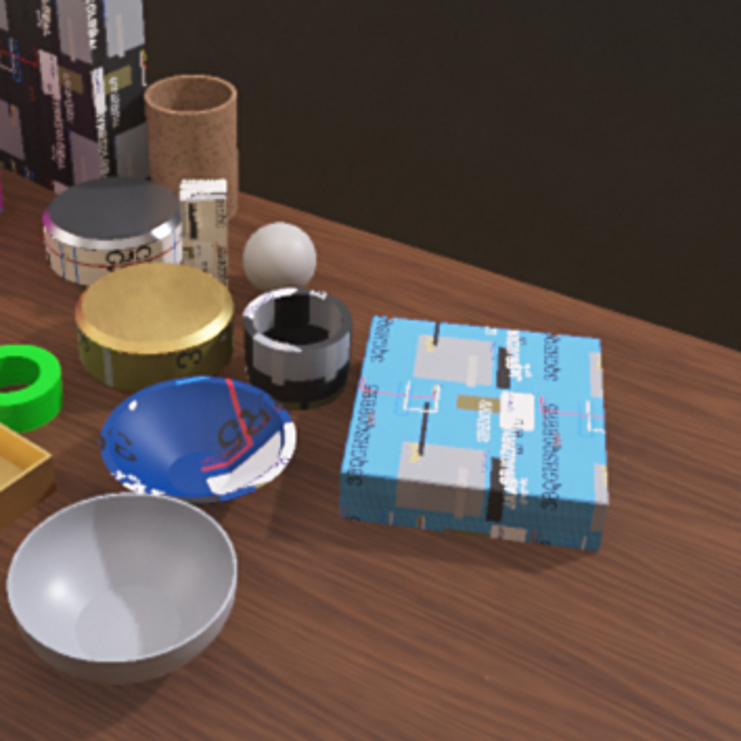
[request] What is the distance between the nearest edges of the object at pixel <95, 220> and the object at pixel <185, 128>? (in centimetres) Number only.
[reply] 0.5
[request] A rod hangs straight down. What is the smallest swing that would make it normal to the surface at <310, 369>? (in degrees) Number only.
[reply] 89
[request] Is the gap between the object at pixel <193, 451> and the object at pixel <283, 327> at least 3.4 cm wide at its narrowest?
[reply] no
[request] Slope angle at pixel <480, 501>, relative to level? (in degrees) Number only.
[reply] 90
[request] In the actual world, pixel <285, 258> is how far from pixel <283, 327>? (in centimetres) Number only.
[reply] 4.9
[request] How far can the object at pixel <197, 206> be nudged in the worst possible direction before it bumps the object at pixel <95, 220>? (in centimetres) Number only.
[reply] 0.9
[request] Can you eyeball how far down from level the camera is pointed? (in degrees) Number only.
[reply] 37
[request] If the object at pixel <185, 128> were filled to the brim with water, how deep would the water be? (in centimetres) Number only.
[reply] 7.3
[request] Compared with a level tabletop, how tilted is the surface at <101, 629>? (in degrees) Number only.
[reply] 0
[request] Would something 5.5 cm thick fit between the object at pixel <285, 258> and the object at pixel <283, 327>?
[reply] no
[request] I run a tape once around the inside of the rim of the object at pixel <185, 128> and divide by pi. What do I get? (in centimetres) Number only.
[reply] 5.2
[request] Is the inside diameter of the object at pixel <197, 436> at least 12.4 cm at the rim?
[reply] no
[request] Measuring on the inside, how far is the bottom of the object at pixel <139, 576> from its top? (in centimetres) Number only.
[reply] 3.2
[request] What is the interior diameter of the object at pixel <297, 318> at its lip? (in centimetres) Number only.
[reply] 4.7
